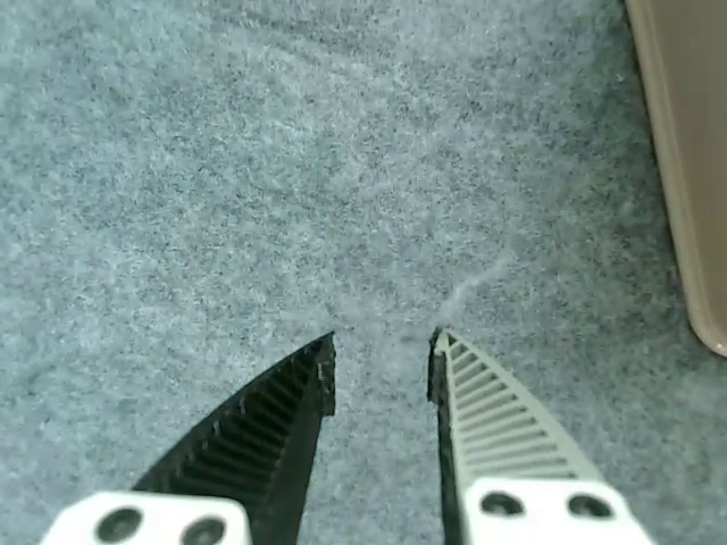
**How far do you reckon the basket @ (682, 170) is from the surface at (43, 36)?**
Roughly 7.7 inches.

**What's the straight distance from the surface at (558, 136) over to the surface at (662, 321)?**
Roughly 2.6 inches.

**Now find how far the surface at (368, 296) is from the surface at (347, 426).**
Roughly 1.7 inches.

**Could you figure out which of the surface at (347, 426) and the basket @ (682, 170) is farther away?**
The surface at (347, 426).

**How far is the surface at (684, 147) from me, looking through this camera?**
Roughly 5.5 inches.

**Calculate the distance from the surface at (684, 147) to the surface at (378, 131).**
Roughly 3.4 inches.

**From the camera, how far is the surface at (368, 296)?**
Roughly 6.5 inches.

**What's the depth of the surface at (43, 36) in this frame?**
Roughly 6.4 inches.

